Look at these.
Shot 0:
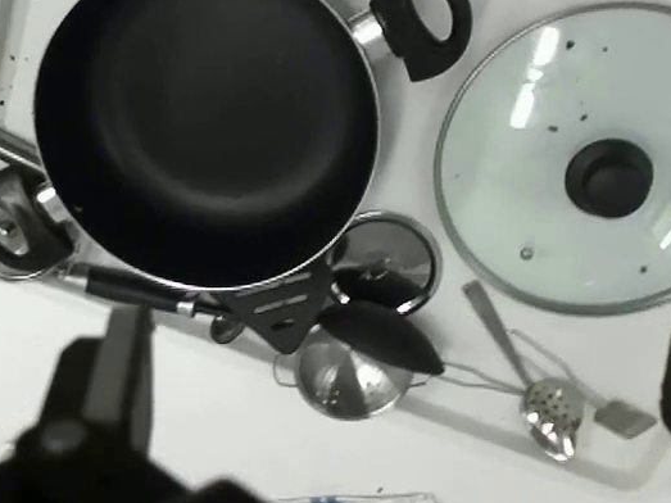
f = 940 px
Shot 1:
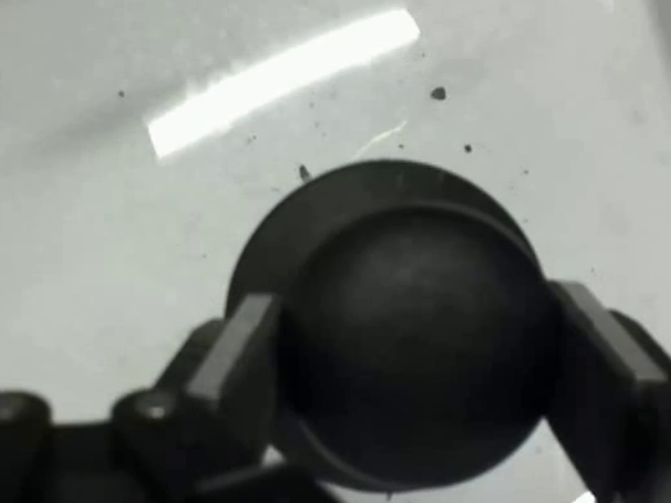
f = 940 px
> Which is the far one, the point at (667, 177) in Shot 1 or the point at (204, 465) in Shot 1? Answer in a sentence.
Between the point at (667, 177) in Shot 1 and the point at (204, 465) in Shot 1, the one lying at greater depth is the point at (667, 177) in Shot 1.
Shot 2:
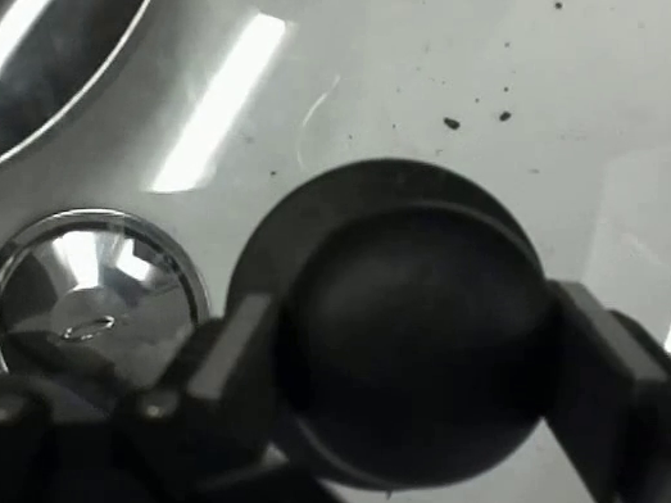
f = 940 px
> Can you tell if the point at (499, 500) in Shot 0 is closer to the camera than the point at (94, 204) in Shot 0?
Nope
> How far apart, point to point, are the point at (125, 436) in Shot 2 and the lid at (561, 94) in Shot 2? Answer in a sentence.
Taking depth into account, the point at (125, 436) in Shot 2 and the lid at (561, 94) in Shot 2 are 346 millimeters apart.
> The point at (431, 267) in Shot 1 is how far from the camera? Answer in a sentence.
Measured from the camera, the point at (431, 267) in Shot 1 is 162 millimeters away.
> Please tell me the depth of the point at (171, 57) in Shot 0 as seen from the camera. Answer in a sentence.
The estimated depth of the point at (171, 57) in Shot 0 from the camera is 737 millimeters.
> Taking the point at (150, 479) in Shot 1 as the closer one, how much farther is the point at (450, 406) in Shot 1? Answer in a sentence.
The point at (450, 406) in Shot 1 is more remote from the camera than the point at (150, 479) in Shot 1 by 53 millimeters.
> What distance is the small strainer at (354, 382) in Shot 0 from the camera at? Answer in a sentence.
The distance from the camera to the small strainer at (354, 382) in Shot 0 is 827 millimeters.
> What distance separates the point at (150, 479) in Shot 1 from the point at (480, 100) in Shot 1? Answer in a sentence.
The distance separating the point at (150, 479) in Shot 1 and the point at (480, 100) in Shot 1 is roughly 314 millimeters.
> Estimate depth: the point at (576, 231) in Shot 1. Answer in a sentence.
Relative to the camera, the point at (576, 231) in Shot 1 sits at a depth of 403 millimeters.
